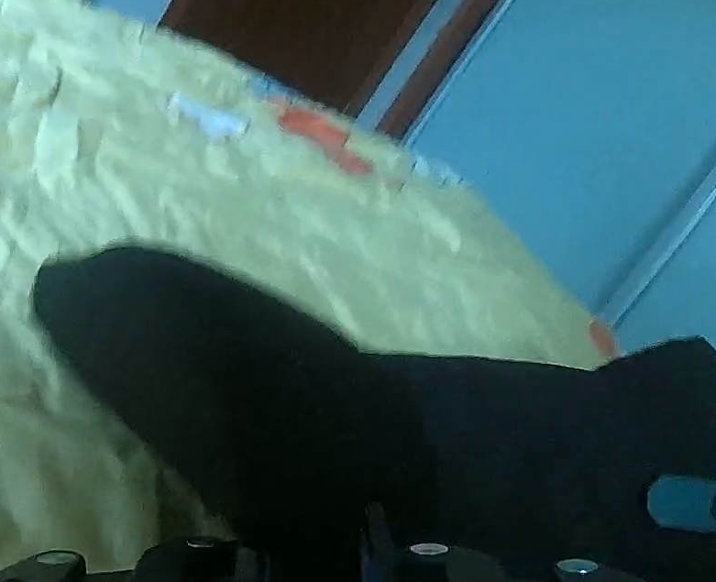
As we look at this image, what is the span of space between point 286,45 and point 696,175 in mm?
1821

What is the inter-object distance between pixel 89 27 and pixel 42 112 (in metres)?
0.214

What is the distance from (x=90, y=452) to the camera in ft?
0.556

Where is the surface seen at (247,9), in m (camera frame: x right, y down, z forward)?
(-0.383, -1.008, 2.268)

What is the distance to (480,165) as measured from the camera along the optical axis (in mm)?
1319

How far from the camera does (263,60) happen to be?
7.877 ft

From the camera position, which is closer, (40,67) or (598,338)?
(40,67)

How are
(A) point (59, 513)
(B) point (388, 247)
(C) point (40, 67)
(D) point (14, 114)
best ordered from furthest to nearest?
(B) point (388, 247) > (C) point (40, 67) > (D) point (14, 114) > (A) point (59, 513)

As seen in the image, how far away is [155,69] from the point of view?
0.484m

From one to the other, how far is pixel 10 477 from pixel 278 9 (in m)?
2.418

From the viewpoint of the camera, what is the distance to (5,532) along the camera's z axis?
132 mm

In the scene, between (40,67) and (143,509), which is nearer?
(143,509)

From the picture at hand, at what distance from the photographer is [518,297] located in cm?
52.4

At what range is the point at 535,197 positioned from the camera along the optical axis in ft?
3.855

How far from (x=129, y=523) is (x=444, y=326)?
0.260m

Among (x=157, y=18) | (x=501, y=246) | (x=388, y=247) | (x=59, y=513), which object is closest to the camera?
(x=59, y=513)

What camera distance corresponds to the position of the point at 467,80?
4.718 ft

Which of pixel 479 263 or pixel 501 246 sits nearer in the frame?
pixel 479 263

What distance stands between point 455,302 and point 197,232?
185mm

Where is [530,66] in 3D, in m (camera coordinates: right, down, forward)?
(0.343, -0.451, 1.285)

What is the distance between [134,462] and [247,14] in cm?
236.9

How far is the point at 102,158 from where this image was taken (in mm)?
315

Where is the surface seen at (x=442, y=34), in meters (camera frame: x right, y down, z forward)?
(0.195, -0.589, 1.481)
